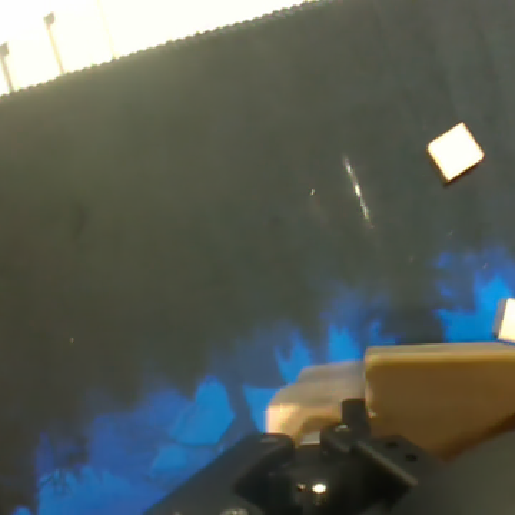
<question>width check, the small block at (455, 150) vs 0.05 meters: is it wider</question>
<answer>No</answer>
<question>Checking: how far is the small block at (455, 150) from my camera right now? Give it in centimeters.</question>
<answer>~47.9 centimeters</answer>
